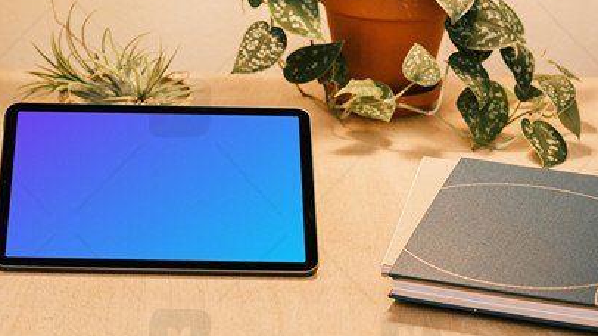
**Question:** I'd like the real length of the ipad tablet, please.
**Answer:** 25 cm

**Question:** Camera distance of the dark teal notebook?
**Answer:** 139 cm

